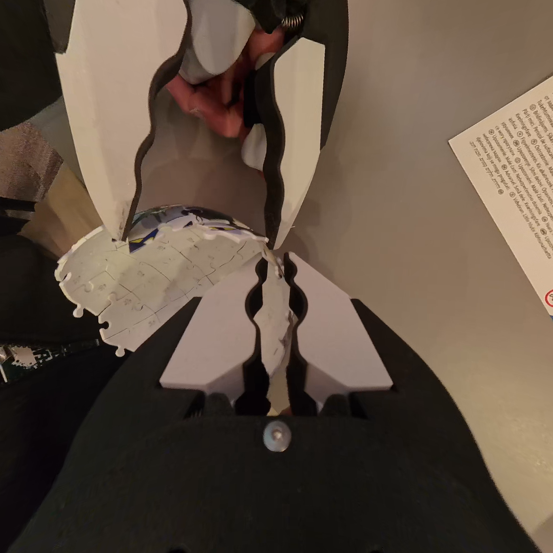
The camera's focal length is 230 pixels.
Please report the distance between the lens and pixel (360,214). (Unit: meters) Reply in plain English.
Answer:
The depth of pixel (360,214) is 0.164 meters.
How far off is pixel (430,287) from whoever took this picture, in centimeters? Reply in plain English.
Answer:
Relative to the camera, pixel (430,287) sits at a depth of 15.6 centimeters.
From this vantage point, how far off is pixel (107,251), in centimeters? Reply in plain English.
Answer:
Pixel (107,251) is at a depth of 12.2 centimeters.
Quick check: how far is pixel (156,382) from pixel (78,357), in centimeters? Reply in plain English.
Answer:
The Euclidean distance from pixel (156,382) to pixel (78,357) measures 22.7 centimeters.
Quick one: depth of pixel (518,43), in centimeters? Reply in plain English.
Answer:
Measured from the camera, pixel (518,43) is 12.4 centimeters away.
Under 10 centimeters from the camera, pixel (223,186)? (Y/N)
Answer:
N
